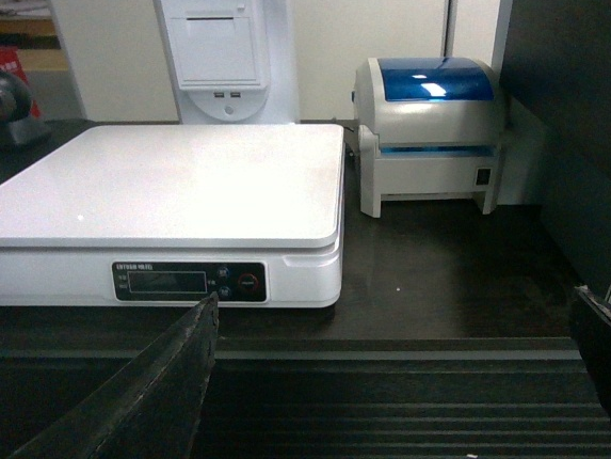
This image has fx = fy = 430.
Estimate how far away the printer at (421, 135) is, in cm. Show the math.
True size ≈ 16.5 cm
Edge pixels: (358, 138), (501, 133)
Size in pixels = √((501 − 358)² + (138 − 133)²) = 143 px
Distance from the camera = focal length × true size / size in pixels = 430 × 16.5 / 143 = 49.6 cm
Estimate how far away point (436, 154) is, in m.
0.512
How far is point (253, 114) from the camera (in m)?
0.670
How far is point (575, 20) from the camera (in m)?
0.323
